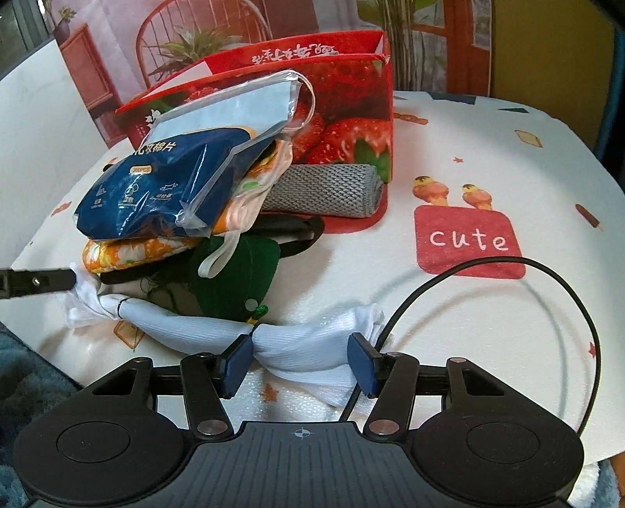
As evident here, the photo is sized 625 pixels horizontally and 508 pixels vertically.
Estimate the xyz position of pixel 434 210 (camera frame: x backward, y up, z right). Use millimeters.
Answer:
(-240, 57, 123)

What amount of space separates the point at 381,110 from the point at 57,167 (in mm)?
1333

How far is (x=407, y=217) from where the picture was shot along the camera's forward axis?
24.1cm

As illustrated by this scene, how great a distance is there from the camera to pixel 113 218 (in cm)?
16.4

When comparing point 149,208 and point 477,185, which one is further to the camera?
point 477,185

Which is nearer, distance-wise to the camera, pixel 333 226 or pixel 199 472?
pixel 199 472

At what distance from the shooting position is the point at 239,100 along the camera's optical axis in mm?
208

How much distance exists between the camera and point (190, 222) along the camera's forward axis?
0.471 ft

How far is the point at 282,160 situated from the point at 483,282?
0.185 meters

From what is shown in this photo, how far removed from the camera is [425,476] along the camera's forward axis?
4.0 cm

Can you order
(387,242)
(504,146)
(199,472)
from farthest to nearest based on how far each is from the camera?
(504,146)
(387,242)
(199,472)

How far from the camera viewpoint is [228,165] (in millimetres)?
160

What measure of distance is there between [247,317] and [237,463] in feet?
0.475

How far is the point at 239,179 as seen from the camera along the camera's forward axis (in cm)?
18.5

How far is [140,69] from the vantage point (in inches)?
24.32

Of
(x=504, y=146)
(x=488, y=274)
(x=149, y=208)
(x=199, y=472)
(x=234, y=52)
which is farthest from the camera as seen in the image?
(x=234, y=52)

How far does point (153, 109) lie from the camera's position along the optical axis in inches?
10.14

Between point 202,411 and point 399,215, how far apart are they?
229mm

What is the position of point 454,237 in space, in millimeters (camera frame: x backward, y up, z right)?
(-217, 30, 130)

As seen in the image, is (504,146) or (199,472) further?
(504,146)

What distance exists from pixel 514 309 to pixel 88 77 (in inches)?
47.39

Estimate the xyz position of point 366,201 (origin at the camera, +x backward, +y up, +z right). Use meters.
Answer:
(-0.227, 0.058, 0.055)

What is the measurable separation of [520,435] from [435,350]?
0.129 m
